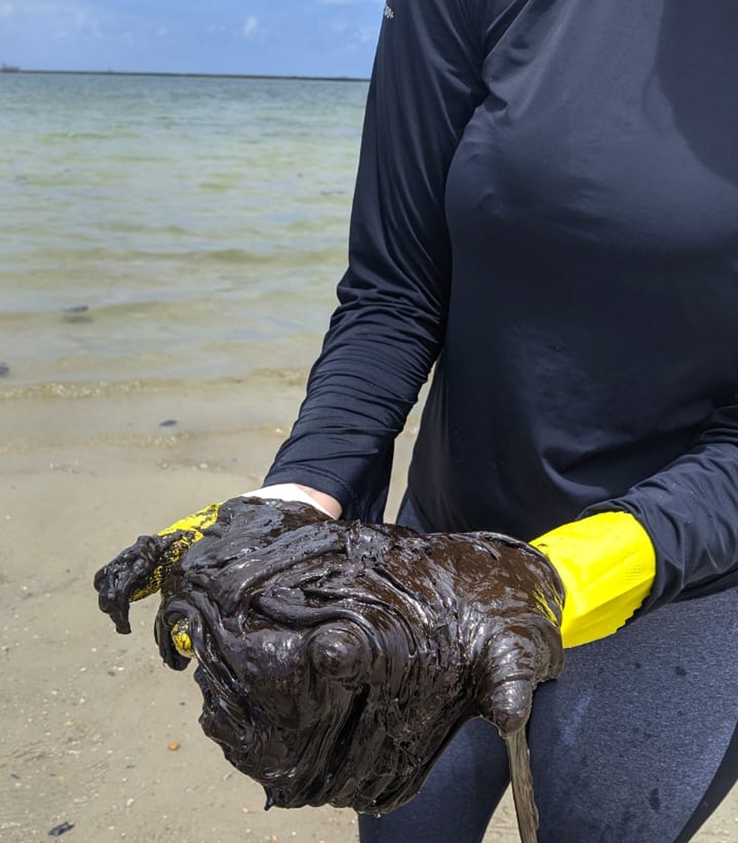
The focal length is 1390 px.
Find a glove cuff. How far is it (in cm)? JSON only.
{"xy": [600, 572], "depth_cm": 104.7}
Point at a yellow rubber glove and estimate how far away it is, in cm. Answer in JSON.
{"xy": [169, 550], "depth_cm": 109.0}
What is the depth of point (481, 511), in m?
1.301
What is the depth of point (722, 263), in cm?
111.7
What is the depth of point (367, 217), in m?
1.275
